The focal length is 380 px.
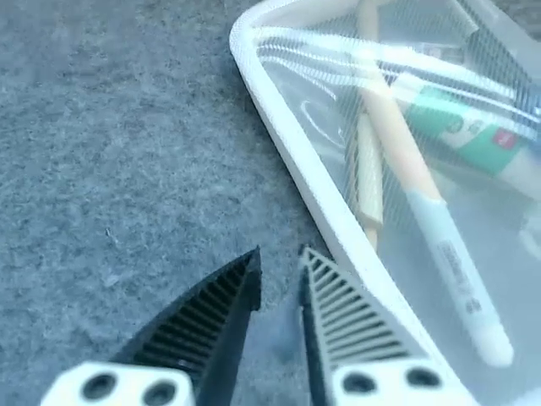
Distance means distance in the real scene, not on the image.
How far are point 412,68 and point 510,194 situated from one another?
81 millimetres

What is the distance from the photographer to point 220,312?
0.103 meters

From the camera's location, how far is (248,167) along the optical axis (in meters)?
0.183

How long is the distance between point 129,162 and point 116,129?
21mm

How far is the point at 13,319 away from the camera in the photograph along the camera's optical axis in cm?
15.7

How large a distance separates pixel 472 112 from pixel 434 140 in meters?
0.026

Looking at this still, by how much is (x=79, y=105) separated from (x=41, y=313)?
103mm

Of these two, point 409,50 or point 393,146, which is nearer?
point 393,146

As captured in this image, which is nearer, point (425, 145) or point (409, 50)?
point (425, 145)

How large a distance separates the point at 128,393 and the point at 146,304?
92 millimetres

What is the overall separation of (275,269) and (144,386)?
0.096m

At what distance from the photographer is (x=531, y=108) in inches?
7.65

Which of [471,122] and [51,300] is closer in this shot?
[51,300]

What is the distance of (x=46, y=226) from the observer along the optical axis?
0.172 meters

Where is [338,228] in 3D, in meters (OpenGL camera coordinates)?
(0.026, -0.010, -0.148)

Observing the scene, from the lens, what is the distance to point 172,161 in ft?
0.604

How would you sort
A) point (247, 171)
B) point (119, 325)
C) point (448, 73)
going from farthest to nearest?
point (448, 73), point (247, 171), point (119, 325)

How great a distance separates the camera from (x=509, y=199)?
179 mm

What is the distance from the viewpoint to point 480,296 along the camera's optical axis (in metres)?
0.159

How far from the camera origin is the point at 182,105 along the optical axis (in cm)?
19.7

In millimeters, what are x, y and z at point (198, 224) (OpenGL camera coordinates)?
(-33, -10, -172)

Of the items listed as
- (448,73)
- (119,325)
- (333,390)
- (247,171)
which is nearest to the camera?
(333,390)

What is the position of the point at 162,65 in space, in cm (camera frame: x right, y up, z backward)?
(-5.8, 7.4, -20.6)
